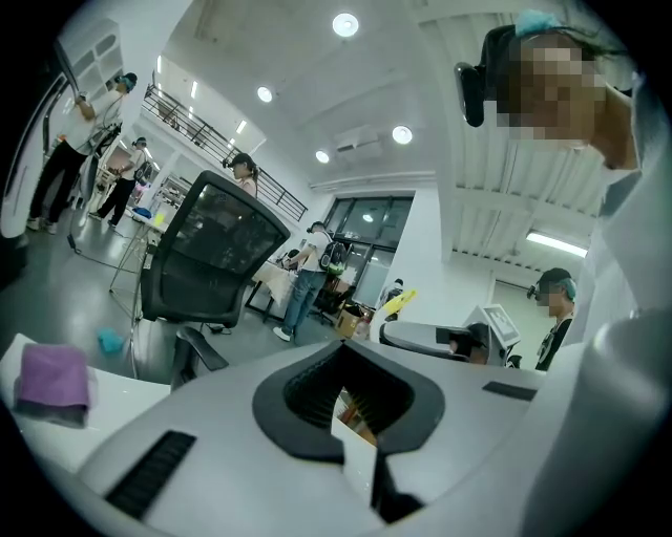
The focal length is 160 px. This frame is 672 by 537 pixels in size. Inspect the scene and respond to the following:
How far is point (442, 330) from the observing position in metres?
0.15

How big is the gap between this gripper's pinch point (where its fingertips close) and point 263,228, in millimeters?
680

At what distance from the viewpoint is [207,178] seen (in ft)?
1.31

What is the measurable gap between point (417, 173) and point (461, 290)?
11.341 feet

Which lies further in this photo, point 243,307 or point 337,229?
point 337,229

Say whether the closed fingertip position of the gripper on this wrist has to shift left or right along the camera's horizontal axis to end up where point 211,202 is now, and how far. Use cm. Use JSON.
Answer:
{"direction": "left", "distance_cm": 45.8}

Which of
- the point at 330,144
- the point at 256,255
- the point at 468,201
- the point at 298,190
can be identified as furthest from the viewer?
the point at 298,190

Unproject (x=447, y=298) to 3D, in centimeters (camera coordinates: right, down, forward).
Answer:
(238.8, 70.2, 303.7)

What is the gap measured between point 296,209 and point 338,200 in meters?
1.78

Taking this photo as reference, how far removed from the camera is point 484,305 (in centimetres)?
256.5

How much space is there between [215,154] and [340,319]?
6038 millimetres

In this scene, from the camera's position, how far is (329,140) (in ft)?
14.61

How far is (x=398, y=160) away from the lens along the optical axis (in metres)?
4.25

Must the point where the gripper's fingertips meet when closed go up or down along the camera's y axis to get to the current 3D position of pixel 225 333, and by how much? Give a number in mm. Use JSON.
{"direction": "down", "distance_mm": 562}

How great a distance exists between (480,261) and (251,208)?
422.3 cm

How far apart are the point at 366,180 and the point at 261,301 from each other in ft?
16.38

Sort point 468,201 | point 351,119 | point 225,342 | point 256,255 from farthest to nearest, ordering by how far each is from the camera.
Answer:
point 351,119 > point 468,201 > point 225,342 > point 256,255

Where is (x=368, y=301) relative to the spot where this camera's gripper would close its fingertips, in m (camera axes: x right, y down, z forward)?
(0.818, 0.927, 4.201)

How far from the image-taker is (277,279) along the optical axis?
6.084 feet

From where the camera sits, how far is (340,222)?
5.86 meters

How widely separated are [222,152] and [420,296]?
22.964ft

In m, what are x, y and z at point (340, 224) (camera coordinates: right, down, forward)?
(0.092, -1.554, 5.830)

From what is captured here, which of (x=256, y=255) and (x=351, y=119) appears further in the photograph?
(x=351, y=119)

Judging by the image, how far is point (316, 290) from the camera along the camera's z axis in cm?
202.0

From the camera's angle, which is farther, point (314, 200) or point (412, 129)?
point (314, 200)

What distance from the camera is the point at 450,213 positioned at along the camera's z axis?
195.0 cm

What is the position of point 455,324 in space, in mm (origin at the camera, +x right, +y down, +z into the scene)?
(2433, 1218, 2769)
